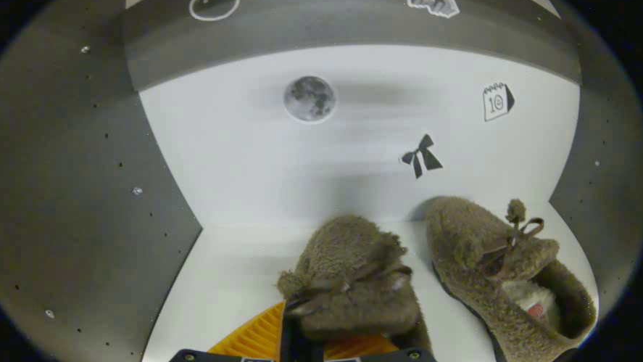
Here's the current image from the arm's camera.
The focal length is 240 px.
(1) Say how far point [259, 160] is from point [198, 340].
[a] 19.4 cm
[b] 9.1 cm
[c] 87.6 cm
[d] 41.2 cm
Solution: a
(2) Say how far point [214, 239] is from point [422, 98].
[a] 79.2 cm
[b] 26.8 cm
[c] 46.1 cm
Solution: b
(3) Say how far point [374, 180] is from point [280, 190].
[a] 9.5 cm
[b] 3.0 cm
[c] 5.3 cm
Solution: a
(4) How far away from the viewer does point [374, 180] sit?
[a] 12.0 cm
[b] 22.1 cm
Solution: b
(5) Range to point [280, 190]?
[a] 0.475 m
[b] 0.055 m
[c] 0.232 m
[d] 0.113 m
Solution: c
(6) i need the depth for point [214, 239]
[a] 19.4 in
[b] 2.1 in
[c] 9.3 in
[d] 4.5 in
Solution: c
